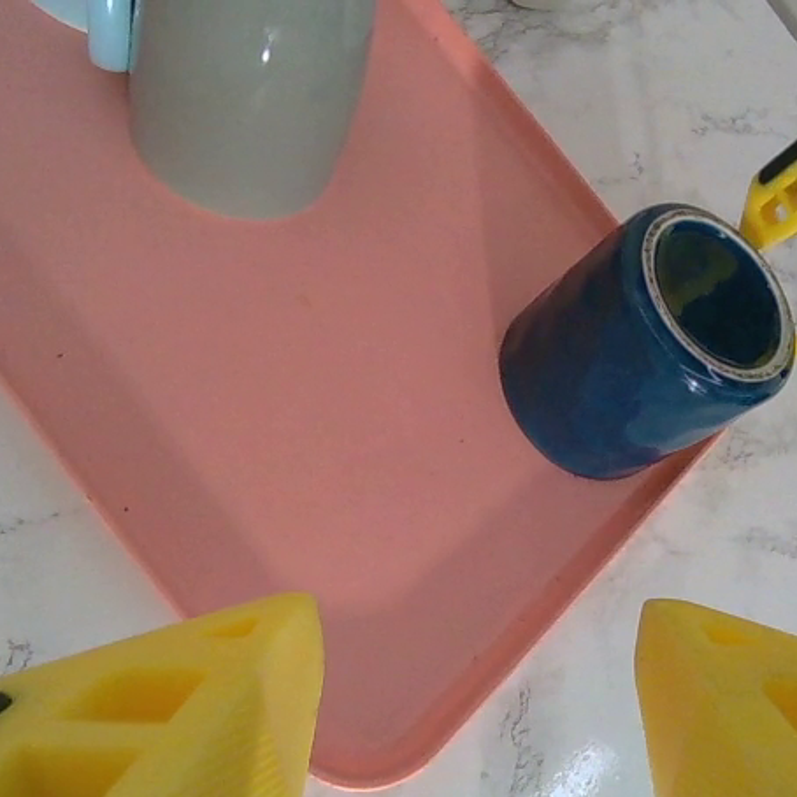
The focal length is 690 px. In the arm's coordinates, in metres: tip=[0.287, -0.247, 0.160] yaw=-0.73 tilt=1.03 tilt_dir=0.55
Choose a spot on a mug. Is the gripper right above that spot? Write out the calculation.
Mug: pixel (645, 343)
Going straight down, the gripper lands at: (278, 690)
Offset right in the picture ≈ 0.089 m
Offset up in the picture ≈ 0.108 m
Picture right, in the arm's axes = (cos(yaw), sin(yaw)) = (cos(-0.73), sin(-0.73)) = (0.745, -0.667)
Picture up, in the arm's axes = (-sin(yaw), cos(yaw)) = (0.667, 0.745)
Move = offset right × picture right + offset up × picture up = 0.089 × (0.745, -0.667) + 0.108 × (0.667, 0.745) = (0.138, 0.021) m
New position = tip + move = (0.287, -0.247) + (0.138, 0.021) = (0.425, -0.226) m
Length of the move = √(0.138² + 0.021²) = 0.140 m
Lined up (within 0.02 m)? 0.140 ≥ 0.02, so no
